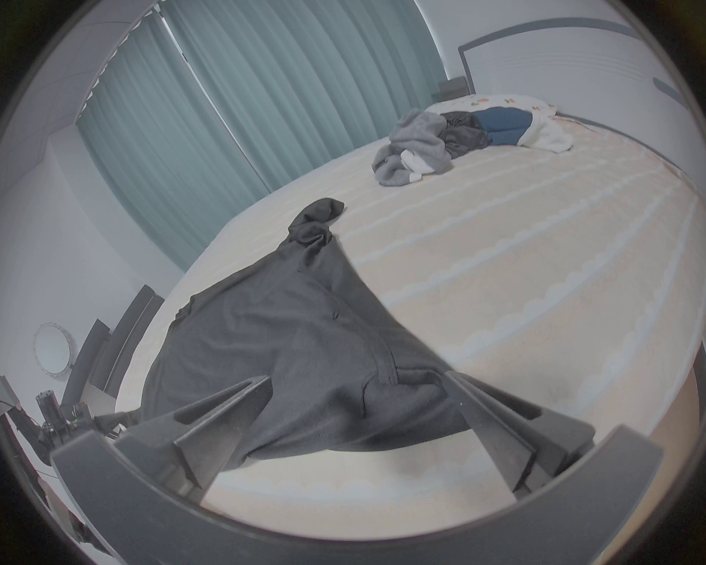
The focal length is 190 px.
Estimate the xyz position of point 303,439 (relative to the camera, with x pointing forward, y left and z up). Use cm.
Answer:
(11.2, 3.6, -11.3)

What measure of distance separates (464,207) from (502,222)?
0.062 metres

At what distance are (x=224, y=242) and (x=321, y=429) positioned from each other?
93.4 centimetres

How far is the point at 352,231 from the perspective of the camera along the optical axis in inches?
11.98

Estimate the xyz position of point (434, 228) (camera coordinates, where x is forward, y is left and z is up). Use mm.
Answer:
(230, -105, 70)

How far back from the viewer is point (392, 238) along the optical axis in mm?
250

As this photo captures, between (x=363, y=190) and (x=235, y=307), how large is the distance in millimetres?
367

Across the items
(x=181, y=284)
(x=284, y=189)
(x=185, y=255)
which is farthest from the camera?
(x=185, y=255)

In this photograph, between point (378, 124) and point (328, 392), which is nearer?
point (328, 392)

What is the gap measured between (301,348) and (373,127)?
1610 mm

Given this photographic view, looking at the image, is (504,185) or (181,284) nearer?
(504,185)

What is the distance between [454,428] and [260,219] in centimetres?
82.8

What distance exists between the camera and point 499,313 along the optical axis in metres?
0.130

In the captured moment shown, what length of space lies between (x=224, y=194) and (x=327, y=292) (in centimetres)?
182.5

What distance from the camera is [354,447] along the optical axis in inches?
4.14

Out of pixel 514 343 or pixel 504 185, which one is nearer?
pixel 514 343

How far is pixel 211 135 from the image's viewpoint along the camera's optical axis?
1053 millimetres

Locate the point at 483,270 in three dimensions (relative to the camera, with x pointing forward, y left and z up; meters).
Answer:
(0.161, -0.127, 0.013)

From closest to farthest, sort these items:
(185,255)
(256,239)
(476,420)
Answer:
(476,420) < (256,239) < (185,255)

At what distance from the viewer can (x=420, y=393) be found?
0.106 metres

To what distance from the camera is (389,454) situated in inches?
3.92

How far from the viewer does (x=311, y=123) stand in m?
1.132

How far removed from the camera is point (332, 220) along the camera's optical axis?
1.207 ft
